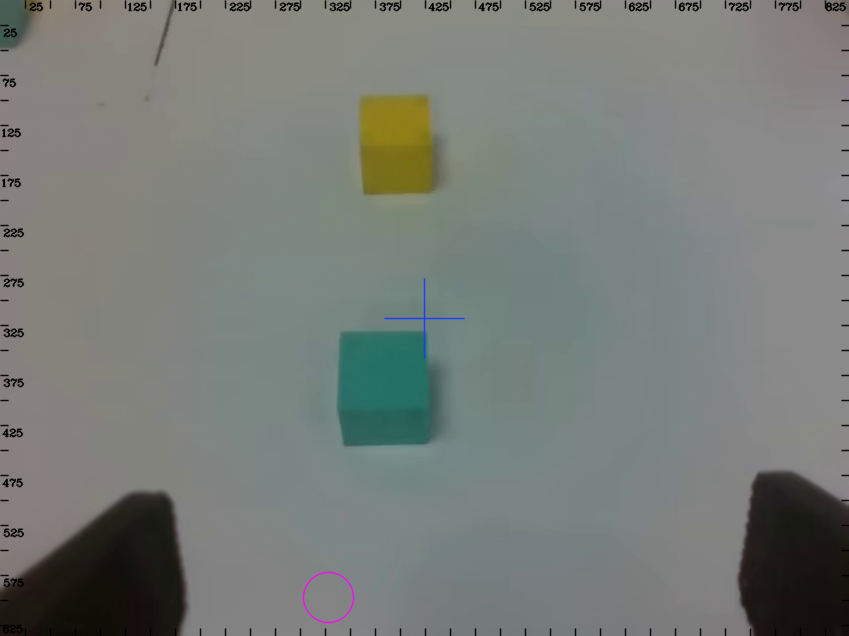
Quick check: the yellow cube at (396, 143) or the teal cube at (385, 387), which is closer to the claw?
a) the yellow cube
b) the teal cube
b

